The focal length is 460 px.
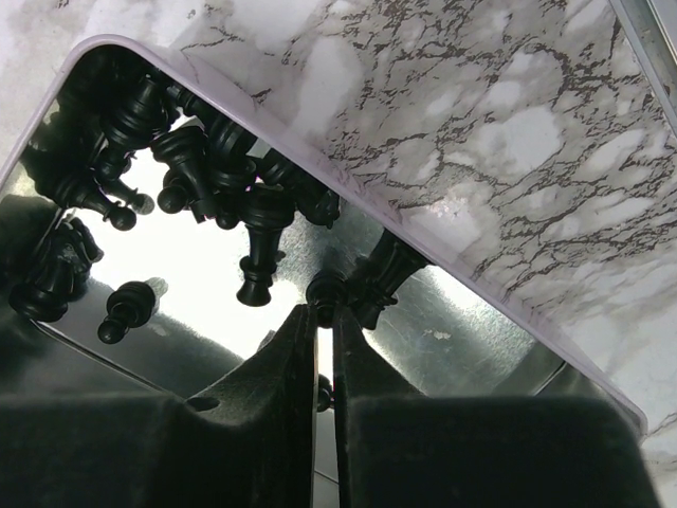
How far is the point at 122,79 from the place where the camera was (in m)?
0.129

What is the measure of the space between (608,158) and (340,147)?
0.095 meters

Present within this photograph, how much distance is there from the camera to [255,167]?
0.146 m

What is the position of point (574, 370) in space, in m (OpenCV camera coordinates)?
(0.095, 0.047, 0.183)

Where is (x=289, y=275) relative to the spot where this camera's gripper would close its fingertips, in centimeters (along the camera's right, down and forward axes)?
(-1.4, -1.2, 2.1)

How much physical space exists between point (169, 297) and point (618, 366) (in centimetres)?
18.6

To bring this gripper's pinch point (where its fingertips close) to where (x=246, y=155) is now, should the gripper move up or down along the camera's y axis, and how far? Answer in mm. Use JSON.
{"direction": "up", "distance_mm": 52}

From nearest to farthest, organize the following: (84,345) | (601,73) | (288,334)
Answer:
(288,334) → (601,73) → (84,345)

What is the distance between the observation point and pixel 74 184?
0.141m

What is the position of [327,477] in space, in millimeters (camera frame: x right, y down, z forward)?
(-5, 101, 205)

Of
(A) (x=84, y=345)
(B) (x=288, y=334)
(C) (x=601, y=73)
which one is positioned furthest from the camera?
(A) (x=84, y=345)

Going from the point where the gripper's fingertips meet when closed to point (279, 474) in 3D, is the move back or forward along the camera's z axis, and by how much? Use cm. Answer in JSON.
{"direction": "back", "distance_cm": 8.2}

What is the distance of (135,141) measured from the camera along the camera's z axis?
5.35 inches

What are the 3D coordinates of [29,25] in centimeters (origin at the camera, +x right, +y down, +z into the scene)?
(-9.4, -7.0, 14.0)

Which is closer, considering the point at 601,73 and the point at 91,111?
the point at 91,111

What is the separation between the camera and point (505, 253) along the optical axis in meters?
0.172

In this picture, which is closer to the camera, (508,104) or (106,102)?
(106,102)

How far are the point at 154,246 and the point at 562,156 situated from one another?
148 millimetres

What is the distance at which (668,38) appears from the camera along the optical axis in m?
0.196

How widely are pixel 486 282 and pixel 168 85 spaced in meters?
0.129

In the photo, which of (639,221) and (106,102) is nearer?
(106,102)

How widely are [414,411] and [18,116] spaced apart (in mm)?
169

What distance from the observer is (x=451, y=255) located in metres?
0.171

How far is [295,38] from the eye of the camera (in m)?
0.144

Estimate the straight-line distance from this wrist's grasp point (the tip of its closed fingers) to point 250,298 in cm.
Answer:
2.9

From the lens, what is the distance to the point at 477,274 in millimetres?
174

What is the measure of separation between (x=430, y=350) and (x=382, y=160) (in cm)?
7.8
